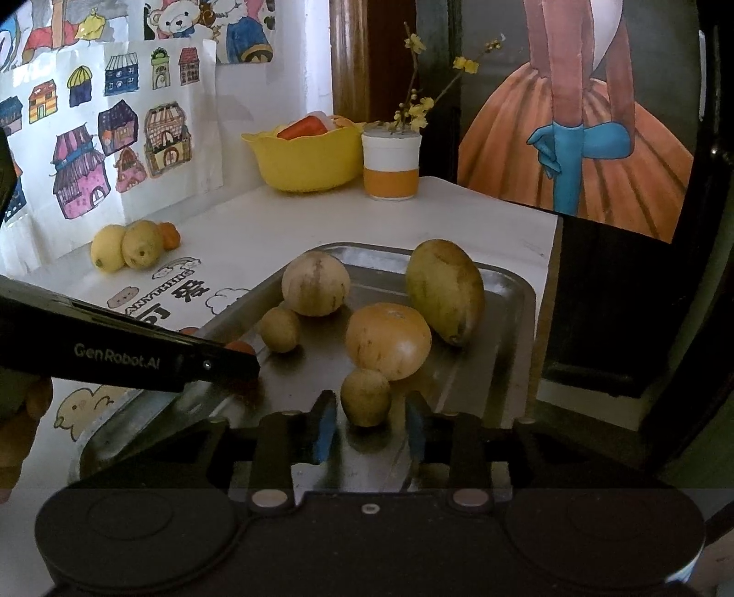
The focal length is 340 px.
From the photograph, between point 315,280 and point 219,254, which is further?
point 219,254

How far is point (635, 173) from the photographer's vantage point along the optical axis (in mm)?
567

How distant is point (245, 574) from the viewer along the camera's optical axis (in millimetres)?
37

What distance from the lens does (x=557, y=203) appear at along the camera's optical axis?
0.698 m

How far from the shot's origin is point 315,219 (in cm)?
41.8

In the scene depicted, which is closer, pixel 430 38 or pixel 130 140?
pixel 130 140

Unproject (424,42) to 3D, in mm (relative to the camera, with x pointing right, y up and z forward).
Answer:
(122, 621, 588)

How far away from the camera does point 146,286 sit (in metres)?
0.301

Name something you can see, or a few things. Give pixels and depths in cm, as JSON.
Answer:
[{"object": "steel tray", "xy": [527, 322], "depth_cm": 21.2}, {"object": "small yellowish fruit", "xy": [279, 329], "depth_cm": 20.8}, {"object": "pale round fruit", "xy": [315, 284], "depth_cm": 22.9}, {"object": "yellow bowl", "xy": [305, 160], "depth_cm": 44.2}, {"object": "white-and-orange cup", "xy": [391, 166], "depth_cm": 43.2}, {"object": "small yellow-green fruit", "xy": [365, 397], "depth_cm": 15.1}]

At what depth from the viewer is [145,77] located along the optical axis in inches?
11.71

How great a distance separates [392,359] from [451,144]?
0.720 metres

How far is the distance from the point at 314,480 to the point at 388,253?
0.212 metres

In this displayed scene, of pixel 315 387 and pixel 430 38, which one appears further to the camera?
pixel 430 38

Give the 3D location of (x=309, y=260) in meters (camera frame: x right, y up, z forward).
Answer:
(-0.043, 0.039, 0.235)

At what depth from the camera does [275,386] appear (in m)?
0.195

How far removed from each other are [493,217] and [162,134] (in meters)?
0.473

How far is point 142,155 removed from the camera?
1.138ft

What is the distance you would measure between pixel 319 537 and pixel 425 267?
185 millimetres
